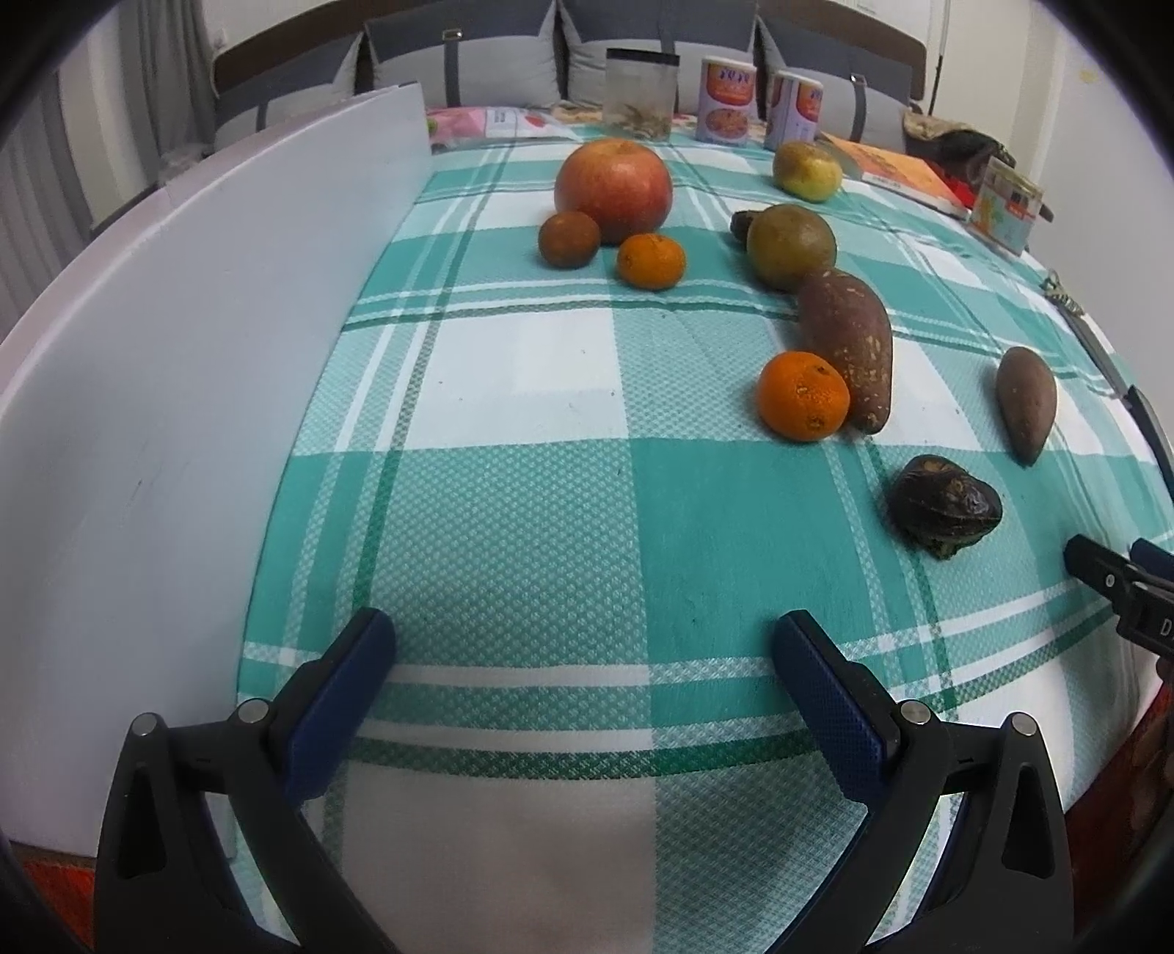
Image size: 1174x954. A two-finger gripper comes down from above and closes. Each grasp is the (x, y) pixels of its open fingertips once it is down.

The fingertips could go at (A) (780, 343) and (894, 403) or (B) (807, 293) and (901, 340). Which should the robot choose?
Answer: A

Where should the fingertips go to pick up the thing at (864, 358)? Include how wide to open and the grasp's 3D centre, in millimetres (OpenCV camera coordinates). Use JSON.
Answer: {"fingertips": [[769, 341], [903, 407]], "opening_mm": 61, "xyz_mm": [101, -44, 153]}

